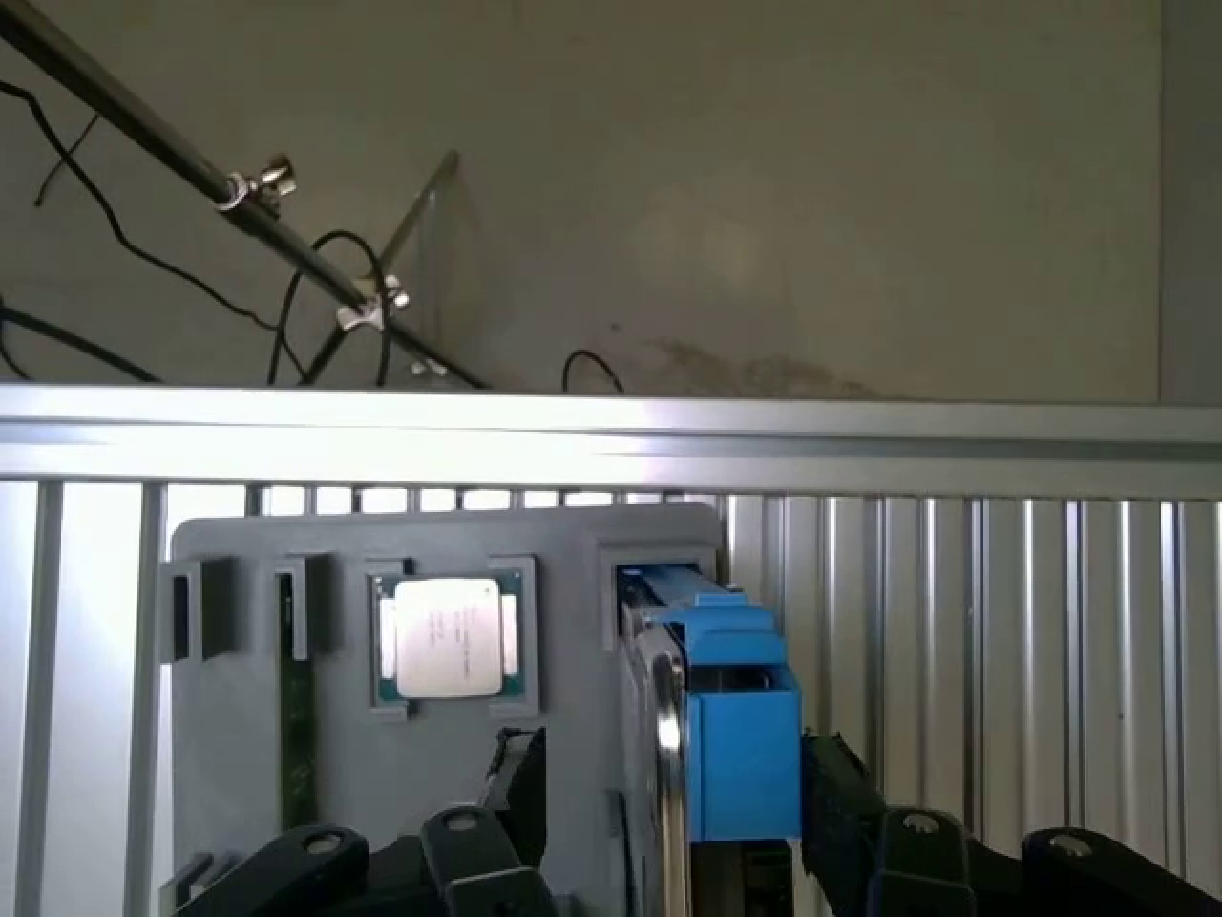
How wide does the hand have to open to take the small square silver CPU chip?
3.7 centimetres
